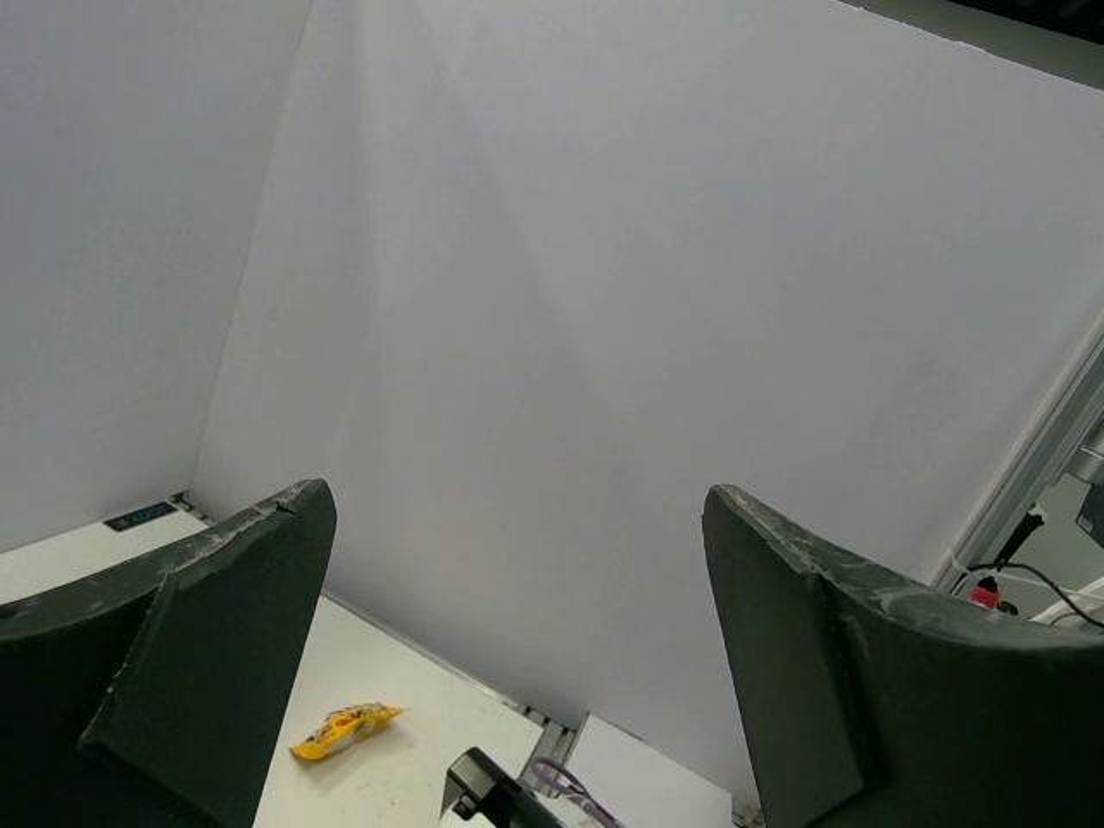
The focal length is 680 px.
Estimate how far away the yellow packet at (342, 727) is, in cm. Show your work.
True size: about 11.0 cm
Edges: (294, 752), (386, 706)
Size in the image = sqrt((386 - 294)^2 + (752 - 706)^2) = 103 px
Depth = focal length * true size / size in the image = 680 * 11.0 / 103 = 72.6 cm
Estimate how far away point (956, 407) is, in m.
0.74
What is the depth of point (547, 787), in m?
0.81
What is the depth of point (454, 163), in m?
0.87
